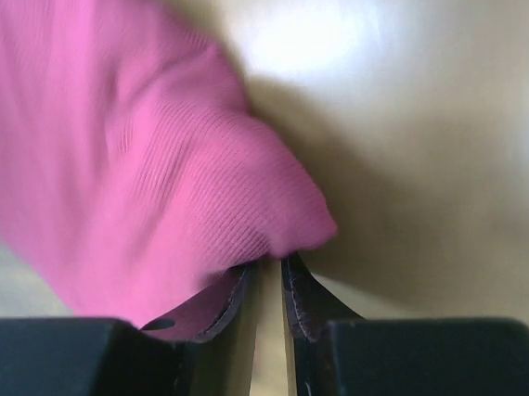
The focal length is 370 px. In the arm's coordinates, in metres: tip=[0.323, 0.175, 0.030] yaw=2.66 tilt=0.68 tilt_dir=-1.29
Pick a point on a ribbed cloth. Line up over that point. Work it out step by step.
Ribbed cloth: pixel (135, 182)
Going straight down, the gripper lands at: (275, 250)
Gap right in the picture ≈ -0.045 m
Gap up in the picture ≈ 0.030 m
Picture right, in the arm's axes = (cos(yaw), sin(yaw)) = (cos(2.66), sin(2.66)) = (-0.886, 0.463)
Picture up, in the arm's axes = (-sin(yaw), cos(yaw)) = (-0.463, -0.886)
Move = gap right · picture right + gap up · picture up = -0.045 · (-0.886, 0.463) + 0.030 · (-0.463, -0.886) = (0.026, -0.047) m
Target = tip + move = (0.323, 0.175) + (0.026, -0.047) = (0.349, 0.128) m
Distance to move = √(0.026² + (-0.047)²) = 0.054 m
Already lined up (within 0.02 m)? 0.054 ≥ 0.02, so no
